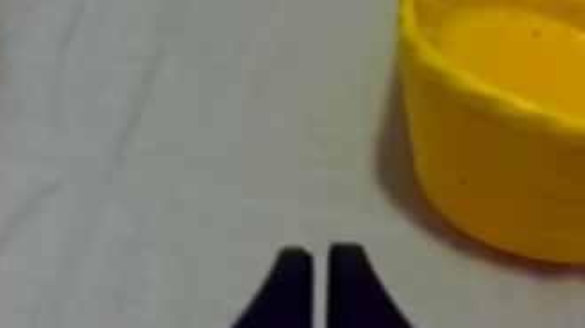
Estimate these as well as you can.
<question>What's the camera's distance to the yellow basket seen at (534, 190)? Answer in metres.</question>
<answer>0.265 metres from the camera.</answer>
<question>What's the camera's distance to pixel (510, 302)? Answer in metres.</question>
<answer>0.298 metres from the camera.</answer>
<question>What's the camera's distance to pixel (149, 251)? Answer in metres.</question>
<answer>0.305 metres from the camera.</answer>
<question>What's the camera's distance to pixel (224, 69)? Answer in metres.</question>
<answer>0.382 metres from the camera.</answer>
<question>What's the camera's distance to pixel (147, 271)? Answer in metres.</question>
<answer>0.299 metres from the camera.</answer>
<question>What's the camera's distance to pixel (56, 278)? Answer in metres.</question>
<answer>0.292 metres from the camera.</answer>
